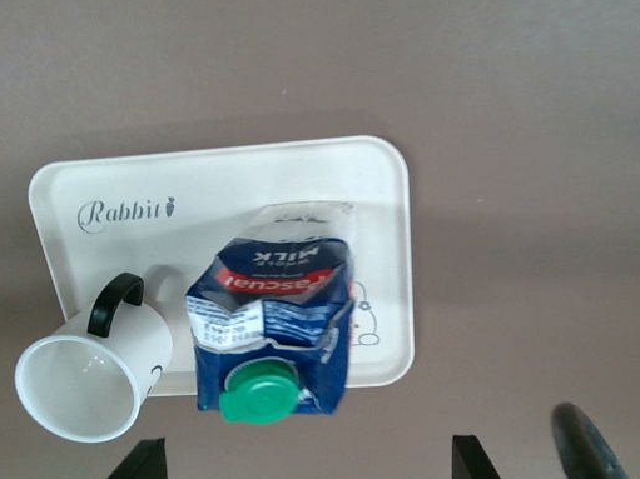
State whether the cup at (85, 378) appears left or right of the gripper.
left
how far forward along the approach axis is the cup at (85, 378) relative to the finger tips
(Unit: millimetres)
238
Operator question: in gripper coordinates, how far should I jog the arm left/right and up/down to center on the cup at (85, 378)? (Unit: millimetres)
left 202, then down 61
